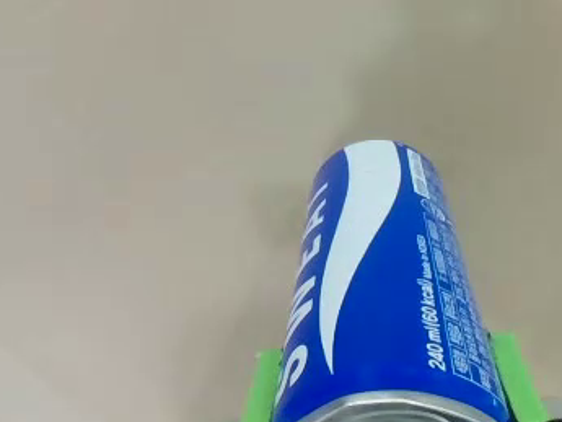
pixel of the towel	can't see any towel
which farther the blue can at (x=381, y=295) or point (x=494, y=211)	point (x=494, y=211)
